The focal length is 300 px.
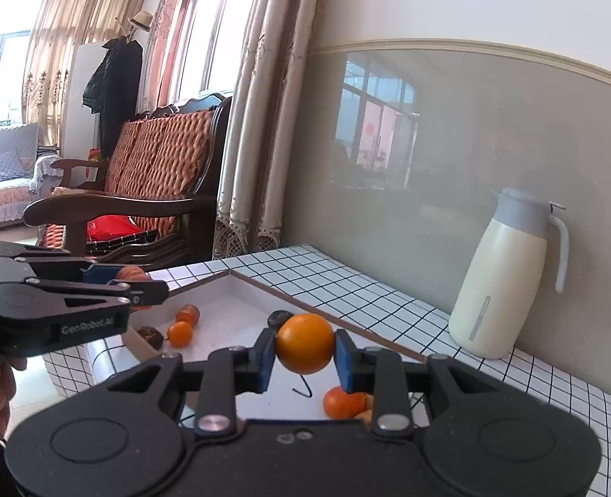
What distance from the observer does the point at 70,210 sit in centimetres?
59.9

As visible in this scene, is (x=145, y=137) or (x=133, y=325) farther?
(x=145, y=137)

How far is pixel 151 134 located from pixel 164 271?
112.0 cm

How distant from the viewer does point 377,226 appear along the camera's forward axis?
0.68m

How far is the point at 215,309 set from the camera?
0.45 metres

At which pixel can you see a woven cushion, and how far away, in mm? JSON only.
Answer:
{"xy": [165, 158], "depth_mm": 1103}

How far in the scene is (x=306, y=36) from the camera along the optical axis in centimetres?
67.3

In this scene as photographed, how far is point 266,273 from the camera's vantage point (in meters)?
0.62

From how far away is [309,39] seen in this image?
681 millimetres

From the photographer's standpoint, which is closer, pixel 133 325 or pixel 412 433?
pixel 412 433

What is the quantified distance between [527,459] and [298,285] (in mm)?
559

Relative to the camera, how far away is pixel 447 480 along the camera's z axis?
0.04 meters

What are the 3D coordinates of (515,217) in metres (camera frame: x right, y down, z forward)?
(0.318, -0.051, 0.381)

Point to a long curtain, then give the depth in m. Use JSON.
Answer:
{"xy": [251, 158], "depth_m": 0.769}

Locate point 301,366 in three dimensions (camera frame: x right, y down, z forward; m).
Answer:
(-0.002, 0.052, 0.127)

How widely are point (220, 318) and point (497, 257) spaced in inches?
17.03

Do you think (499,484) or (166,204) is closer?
(499,484)

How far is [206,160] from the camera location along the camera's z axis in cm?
91.1

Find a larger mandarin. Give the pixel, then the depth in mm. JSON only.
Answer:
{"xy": [305, 343], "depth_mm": 128}

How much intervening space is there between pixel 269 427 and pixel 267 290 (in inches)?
16.10
